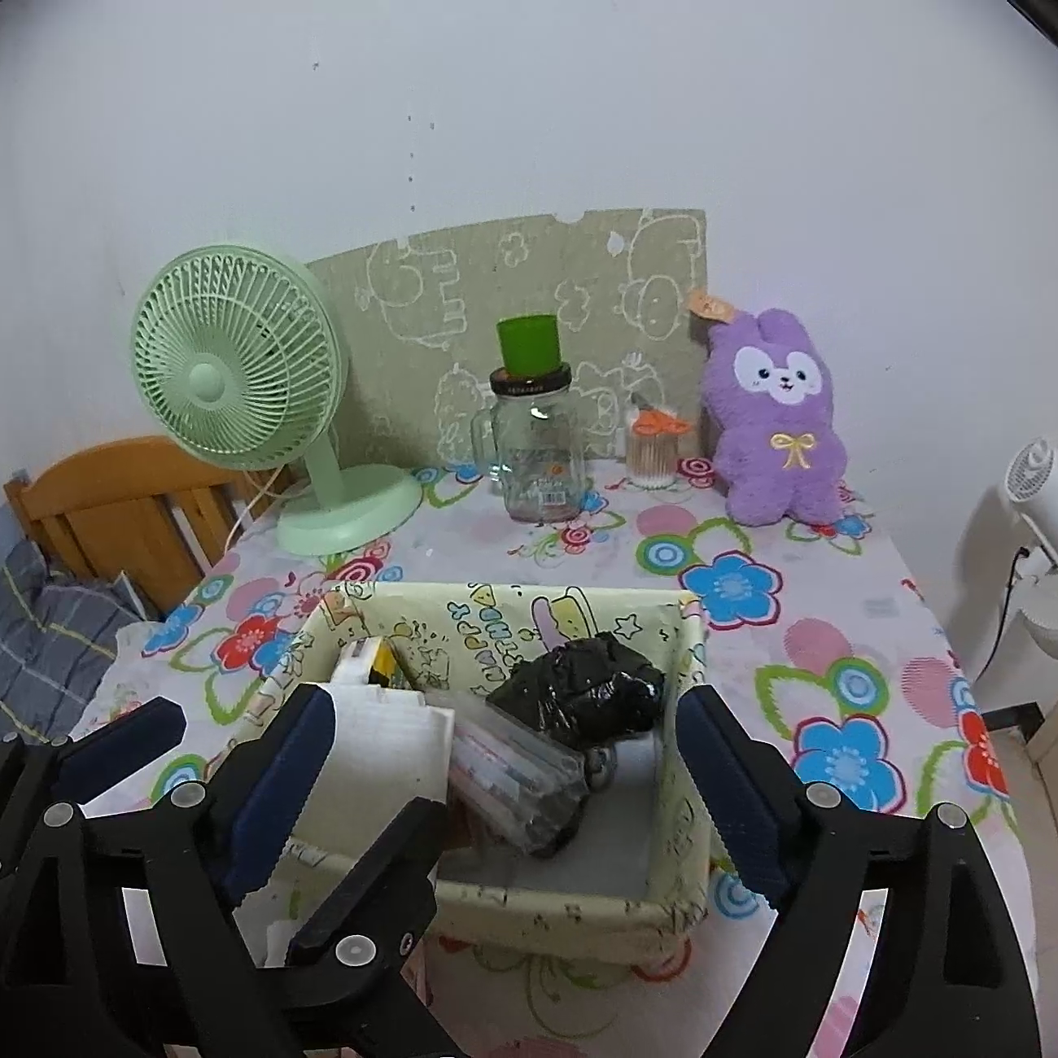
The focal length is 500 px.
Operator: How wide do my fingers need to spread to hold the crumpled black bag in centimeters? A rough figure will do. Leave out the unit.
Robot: 5
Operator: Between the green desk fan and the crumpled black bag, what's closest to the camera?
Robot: crumpled black bag
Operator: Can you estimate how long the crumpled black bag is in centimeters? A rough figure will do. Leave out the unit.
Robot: 7
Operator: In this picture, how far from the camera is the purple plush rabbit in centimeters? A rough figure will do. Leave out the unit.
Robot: 39
